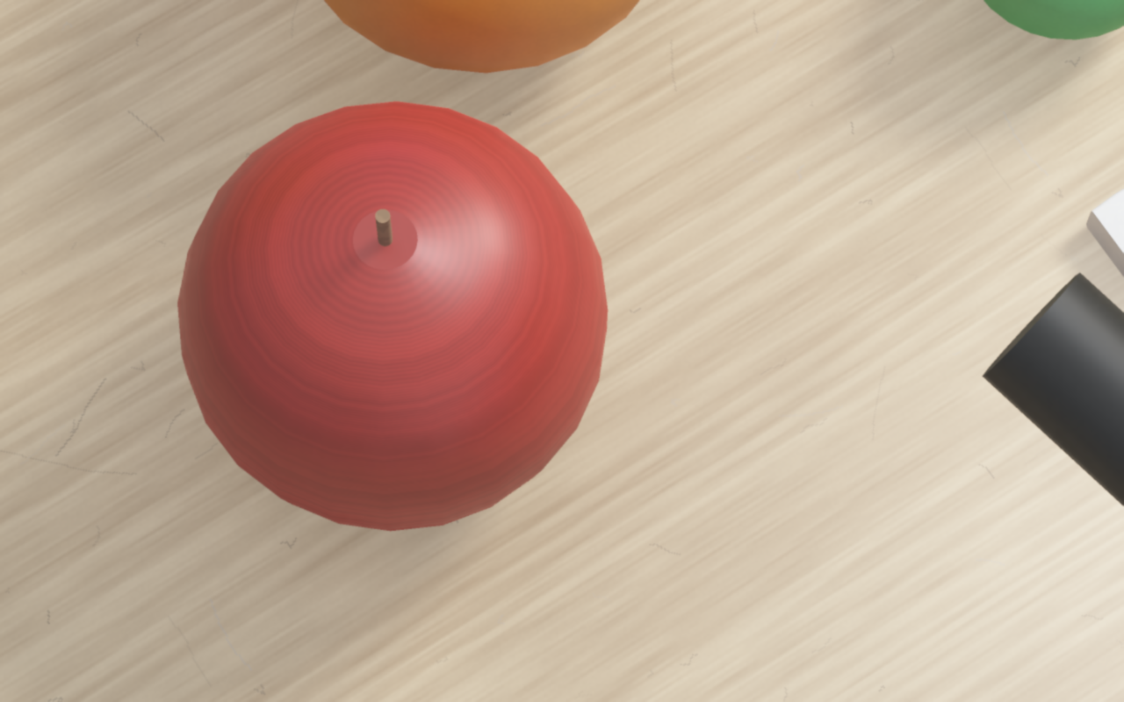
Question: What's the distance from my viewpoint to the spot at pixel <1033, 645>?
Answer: 24.6in

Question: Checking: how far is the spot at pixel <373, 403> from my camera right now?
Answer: 22.6in

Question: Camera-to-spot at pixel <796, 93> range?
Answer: 26.2in

